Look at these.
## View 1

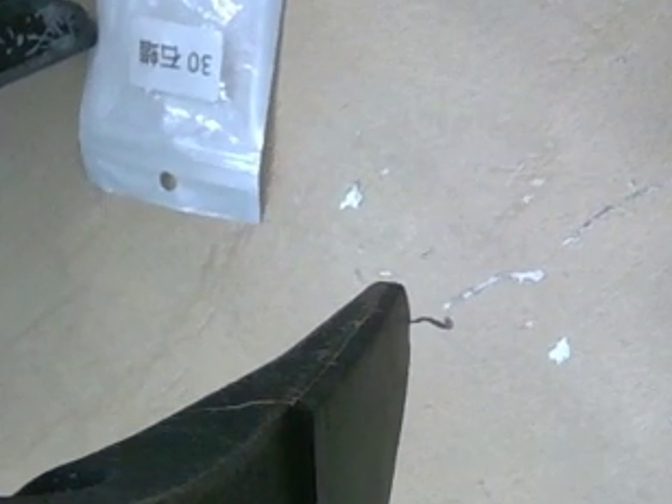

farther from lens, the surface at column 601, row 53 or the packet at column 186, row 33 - The packet at column 186, row 33
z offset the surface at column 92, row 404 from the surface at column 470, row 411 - 0.062 m
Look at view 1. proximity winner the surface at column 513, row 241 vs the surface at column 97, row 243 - The surface at column 513, row 241
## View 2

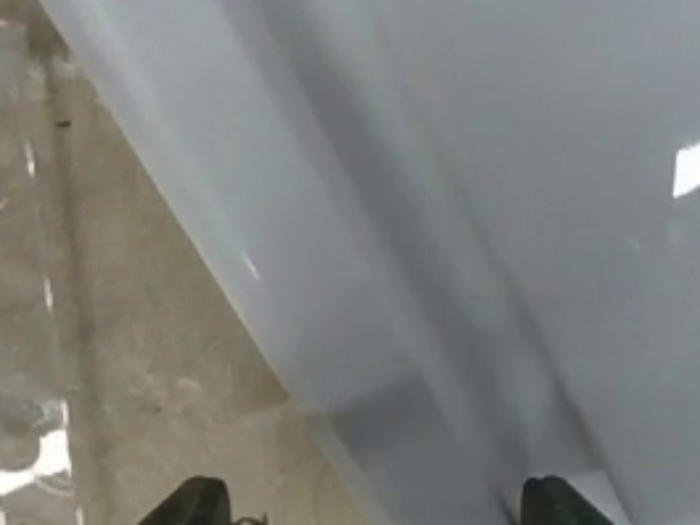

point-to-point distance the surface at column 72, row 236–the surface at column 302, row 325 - 0.034 m
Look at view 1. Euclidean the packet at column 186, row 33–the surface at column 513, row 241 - 0.111 m
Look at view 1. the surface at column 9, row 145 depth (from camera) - 0.322 m
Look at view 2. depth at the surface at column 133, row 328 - 0.156 m
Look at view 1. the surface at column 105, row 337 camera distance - 0.318 m
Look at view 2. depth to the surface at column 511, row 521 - 0.149 m
